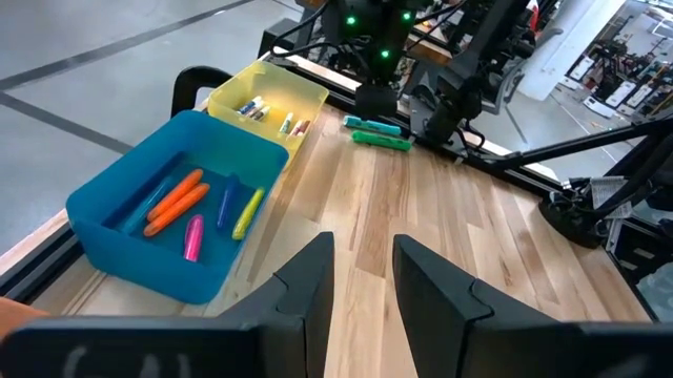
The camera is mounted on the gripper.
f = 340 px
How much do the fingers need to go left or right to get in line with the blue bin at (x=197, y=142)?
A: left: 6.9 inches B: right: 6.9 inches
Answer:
A: left: 6.9 inches
